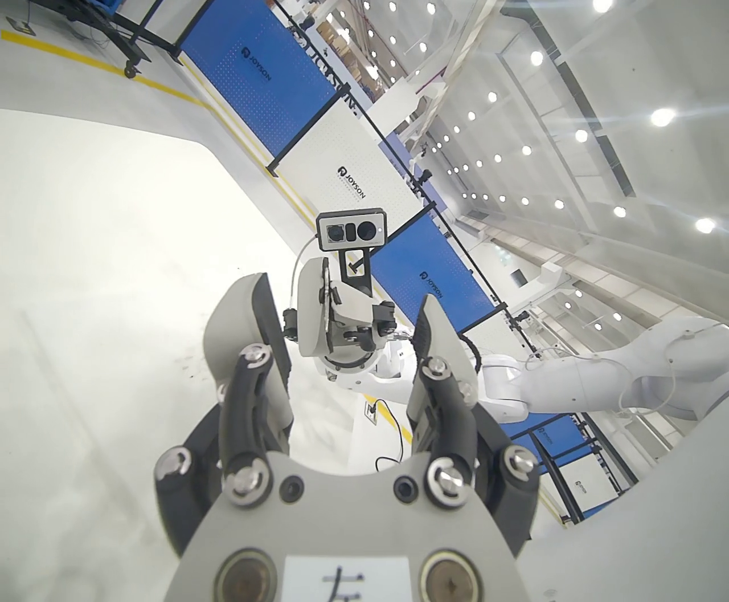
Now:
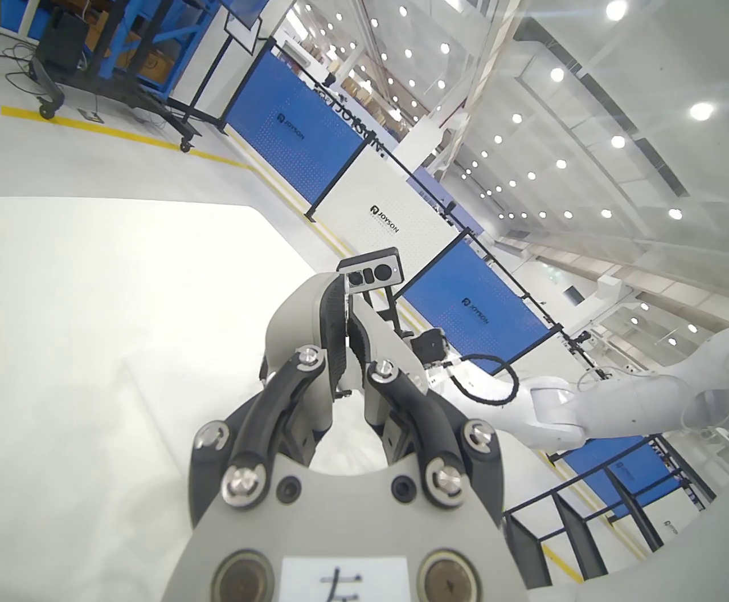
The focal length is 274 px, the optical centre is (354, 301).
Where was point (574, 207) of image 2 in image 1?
[531, 194]
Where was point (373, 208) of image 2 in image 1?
[341, 170]
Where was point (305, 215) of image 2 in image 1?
[267, 168]
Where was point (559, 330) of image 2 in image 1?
[503, 309]
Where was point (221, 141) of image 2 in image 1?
[173, 70]
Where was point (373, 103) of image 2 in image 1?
[350, 55]
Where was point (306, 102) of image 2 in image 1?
[276, 39]
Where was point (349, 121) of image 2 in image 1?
[323, 68]
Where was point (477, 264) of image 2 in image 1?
[438, 239]
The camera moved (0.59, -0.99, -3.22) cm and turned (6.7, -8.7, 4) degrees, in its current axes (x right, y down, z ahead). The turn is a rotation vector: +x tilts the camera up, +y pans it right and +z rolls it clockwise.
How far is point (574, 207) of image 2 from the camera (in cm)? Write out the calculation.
Same point in image 1: (531, 194)
Lens distortion: too large to triangulate
Depth by eye ≈ 590.8 cm
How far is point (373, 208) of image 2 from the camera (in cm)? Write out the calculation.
Same point in image 1: (341, 170)
Lens distortion: small
Without the rotation = (341, 170) rotated by (-6.7, 8.7, -4) degrees = (375, 207)
Shift in x = 375 − 373 = 2 px, too small to triangulate
Depth by eye ≈ 310.6 cm
